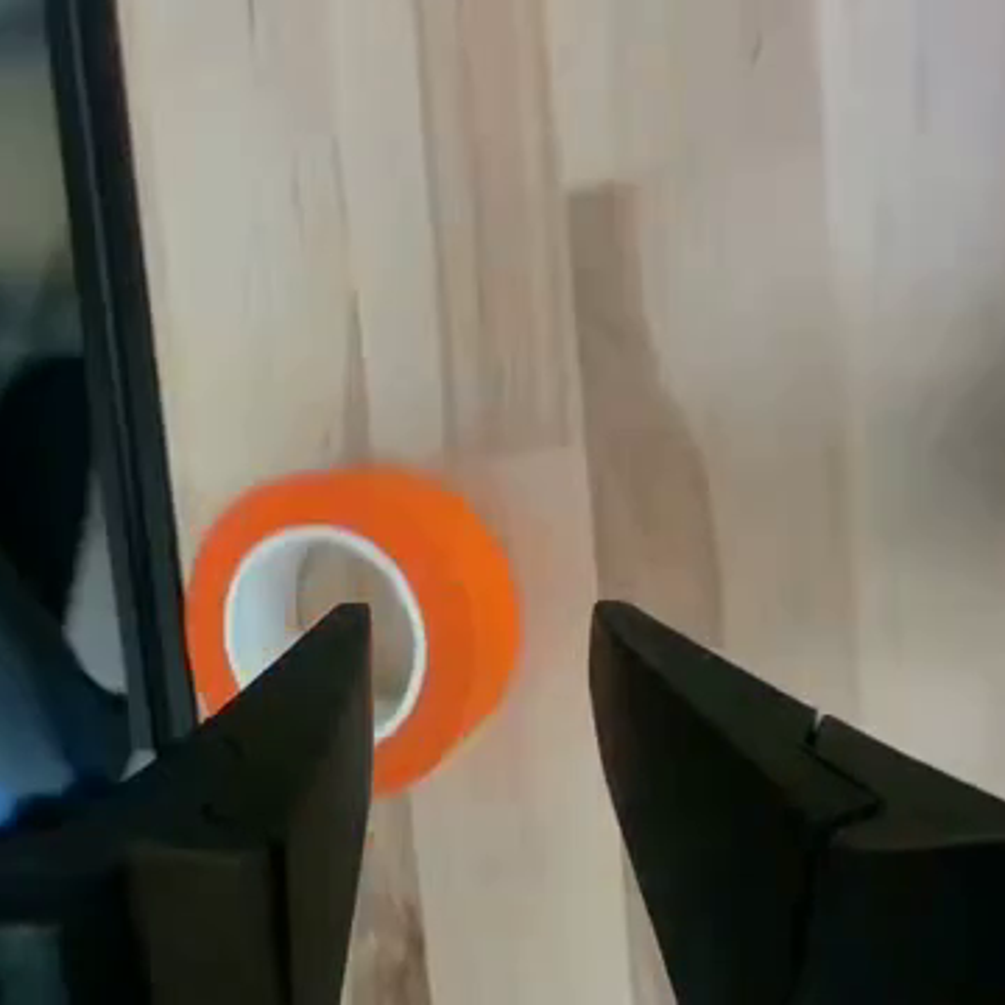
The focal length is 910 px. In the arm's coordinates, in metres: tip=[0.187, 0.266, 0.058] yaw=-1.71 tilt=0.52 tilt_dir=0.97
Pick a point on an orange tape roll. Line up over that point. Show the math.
Orange tape roll: at (470, 609)
Going straight down, the gripper lands at: (634, 561)
Error right in the picture: about -0.023 m
Error up in the picture: about -0.007 m
Picture right, in the arm's axes = (cos(yaw), sin(yaw)) = (cos(-1.71), sin(-1.71)) = (-0.139, -0.990)
Picture up, in the arm's axes = (-sin(yaw), cos(yaw)) = (0.990, -0.139)
Move = error right * picture right + error up * picture up = -0.023 * (-0.139, -0.990) + (-0.007) * (0.990, -0.139) = (-0.004, 0.024) m
New position = tip + move = (0.187, 0.266) + (-0.004, 0.024) = (0.183, 0.290) m
Length of the move = sqrt((-0.004)^2 + 0.024^2) = 0.024 m
Lined up already (within 0.02 m)? 0.024 >= 0.02, so no
